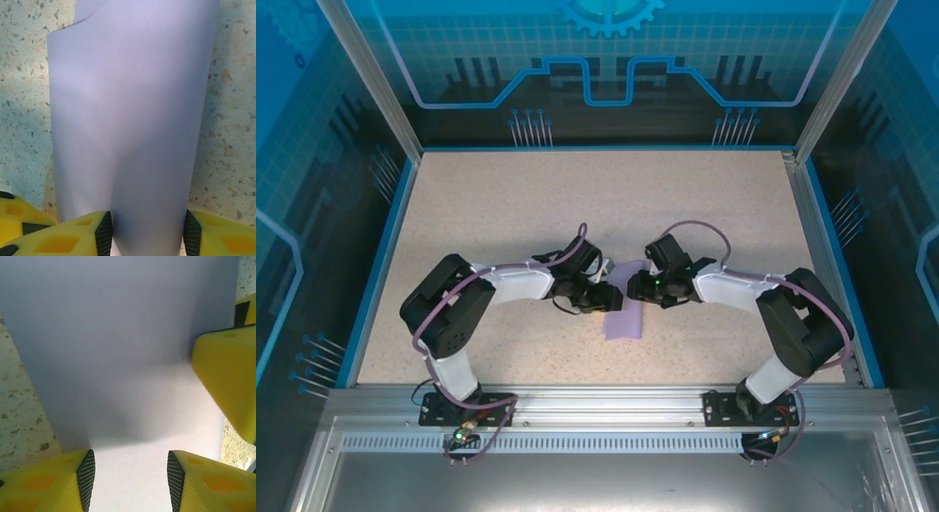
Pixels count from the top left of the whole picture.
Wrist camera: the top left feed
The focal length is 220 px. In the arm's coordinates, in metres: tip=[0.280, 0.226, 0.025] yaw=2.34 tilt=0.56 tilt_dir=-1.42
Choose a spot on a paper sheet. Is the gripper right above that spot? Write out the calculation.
Paper sheet: at (132, 113)
Spot straight below the gripper: (154, 215)
Offset right in the picture ≈ -0.010 m
Offset up in the picture ≈ 0.044 m
Picture right, in the arm's axes = (cos(yaw), sin(yaw)) = (cos(2.34), sin(2.34)) = (-0.696, 0.718)
Picture up, in the arm's axes = (-sin(yaw), cos(yaw)) = (-0.718, -0.696)
Move = offset right * picture right + offset up * picture up = -0.010 * (-0.696, 0.718) + 0.044 * (-0.718, -0.696) = (-0.025, -0.038) m
Target = tip + move = (0.280, 0.226) + (-0.025, -0.038) = (0.255, 0.188) m
Length of the move = sqrt((-0.025)^2 + (-0.038)^2) = 0.045 m
Lined up (within 0.02 m)? 0.045 >= 0.02, so no
